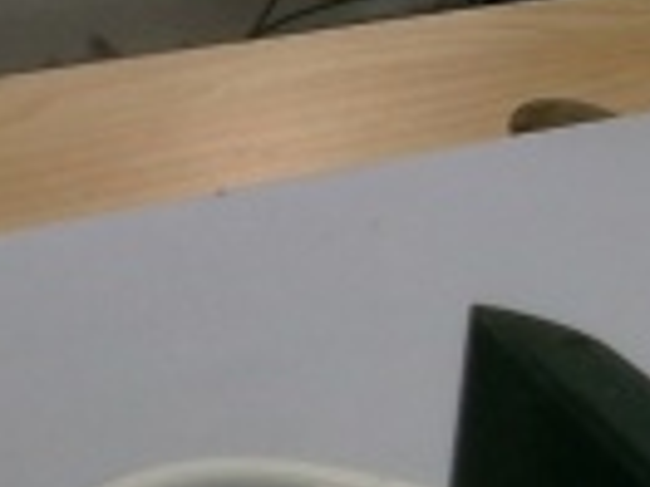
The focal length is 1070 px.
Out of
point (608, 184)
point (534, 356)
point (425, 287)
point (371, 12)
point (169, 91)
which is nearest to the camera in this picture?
point (534, 356)

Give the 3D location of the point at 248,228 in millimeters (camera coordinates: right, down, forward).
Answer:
(-20, -4, 281)

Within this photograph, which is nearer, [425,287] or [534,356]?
[534,356]

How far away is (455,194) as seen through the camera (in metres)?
0.31

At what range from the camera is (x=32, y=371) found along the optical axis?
228 millimetres

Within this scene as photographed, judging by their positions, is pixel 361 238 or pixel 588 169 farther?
pixel 588 169

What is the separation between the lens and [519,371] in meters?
0.10

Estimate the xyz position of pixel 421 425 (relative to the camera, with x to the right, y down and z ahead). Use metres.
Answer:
(0.020, 0.040, 0.243)

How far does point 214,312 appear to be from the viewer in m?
0.26

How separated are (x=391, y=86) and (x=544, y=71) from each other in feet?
0.20

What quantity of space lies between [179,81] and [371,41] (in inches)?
3.16

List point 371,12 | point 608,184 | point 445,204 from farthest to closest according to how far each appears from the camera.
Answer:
point 371,12
point 608,184
point 445,204

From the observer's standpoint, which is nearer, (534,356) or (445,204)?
(534,356)

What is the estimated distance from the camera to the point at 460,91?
395 millimetres

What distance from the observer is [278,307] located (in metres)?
0.26

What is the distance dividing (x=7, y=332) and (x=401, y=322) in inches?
3.73

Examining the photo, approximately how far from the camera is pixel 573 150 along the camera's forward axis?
0.34 metres

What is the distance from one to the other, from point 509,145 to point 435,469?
0.420 ft

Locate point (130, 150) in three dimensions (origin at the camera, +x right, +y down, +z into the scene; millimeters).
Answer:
(-61, -29, 331)

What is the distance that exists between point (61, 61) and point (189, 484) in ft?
4.31

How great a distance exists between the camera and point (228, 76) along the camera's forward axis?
37.2cm

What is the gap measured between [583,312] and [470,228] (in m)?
0.04

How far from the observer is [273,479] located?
0.706 feet
